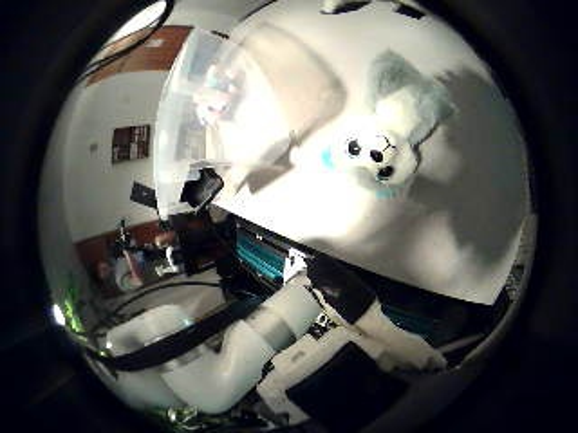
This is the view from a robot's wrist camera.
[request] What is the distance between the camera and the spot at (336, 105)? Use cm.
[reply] about 15.1 centimetres
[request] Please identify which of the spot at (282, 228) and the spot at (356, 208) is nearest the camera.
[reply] the spot at (356, 208)
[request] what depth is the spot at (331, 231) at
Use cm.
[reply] about 19.6 centimetres
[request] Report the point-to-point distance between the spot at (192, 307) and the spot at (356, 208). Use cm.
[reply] about 253.8 centimetres
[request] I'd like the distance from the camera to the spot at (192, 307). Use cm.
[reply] about 154.3 centimetres
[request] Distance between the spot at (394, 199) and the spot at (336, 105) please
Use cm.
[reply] about 14.6 centimetres
